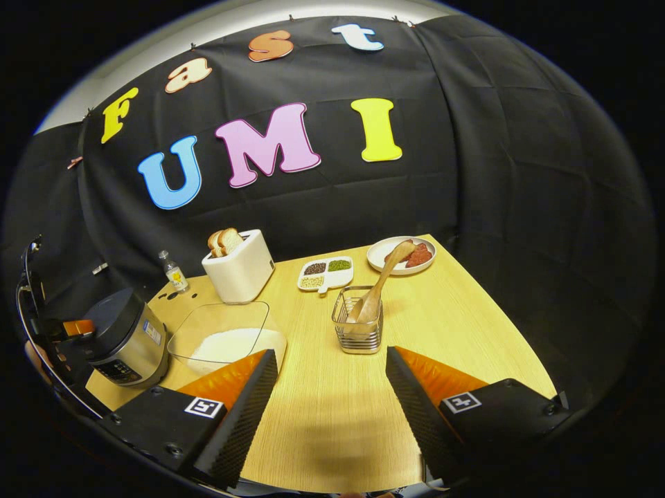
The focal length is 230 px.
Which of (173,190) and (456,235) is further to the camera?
(456,235)

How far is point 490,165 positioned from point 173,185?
1.286m

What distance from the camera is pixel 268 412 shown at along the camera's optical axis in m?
0.249

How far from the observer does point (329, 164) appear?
759 millimetres

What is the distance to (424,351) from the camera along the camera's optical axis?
32.5cm

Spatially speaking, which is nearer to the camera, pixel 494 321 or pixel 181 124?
pixel 494 321

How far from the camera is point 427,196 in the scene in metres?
0.873

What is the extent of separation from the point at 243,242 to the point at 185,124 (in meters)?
0.617

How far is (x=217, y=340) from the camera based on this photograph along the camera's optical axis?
1.378 feet

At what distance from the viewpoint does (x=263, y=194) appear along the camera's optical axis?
764mm

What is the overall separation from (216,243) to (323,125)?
23.27 inches

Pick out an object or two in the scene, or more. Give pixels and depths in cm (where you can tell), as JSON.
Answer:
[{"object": "small bottle", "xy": [169, 272], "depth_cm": 65.2}, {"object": "white toaster", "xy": [238, 266], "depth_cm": 54.5}, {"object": "wire chopstick holder", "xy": [358, 330]}, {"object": "wooden spoon", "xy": [395, 259], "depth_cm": 34.2}, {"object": "cooker", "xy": [123, 339]}, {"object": "wooden table", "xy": [333, 429]}]

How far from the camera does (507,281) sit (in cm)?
74.8

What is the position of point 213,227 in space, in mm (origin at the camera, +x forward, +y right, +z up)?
(778, -469, 97)

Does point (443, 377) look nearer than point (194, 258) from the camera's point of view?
Yes

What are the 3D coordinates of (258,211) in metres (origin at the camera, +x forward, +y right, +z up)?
(0.786, -0.277, 0.161)

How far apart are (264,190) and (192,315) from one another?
0.550 meters

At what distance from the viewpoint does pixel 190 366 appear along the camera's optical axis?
0.269m
